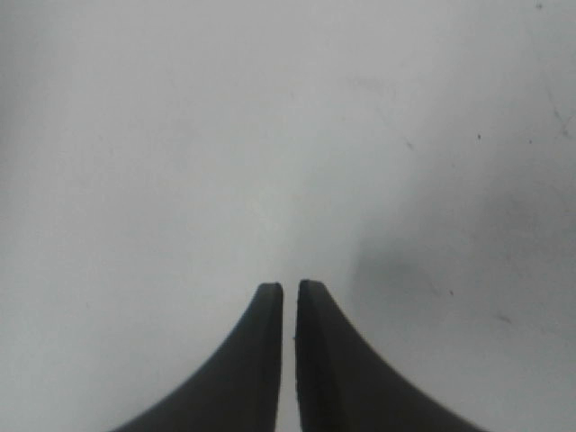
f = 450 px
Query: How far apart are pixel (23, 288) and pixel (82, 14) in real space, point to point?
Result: roughly 14.1 cm
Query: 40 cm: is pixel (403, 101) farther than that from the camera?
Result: no
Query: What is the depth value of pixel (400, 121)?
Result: roughly 19.7 cm
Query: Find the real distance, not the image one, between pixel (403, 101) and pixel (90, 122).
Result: roughly 15.2 cm
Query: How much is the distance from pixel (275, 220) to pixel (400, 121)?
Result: roughly 7.1 cm
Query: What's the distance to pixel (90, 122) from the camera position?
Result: roughly 22.6 cm
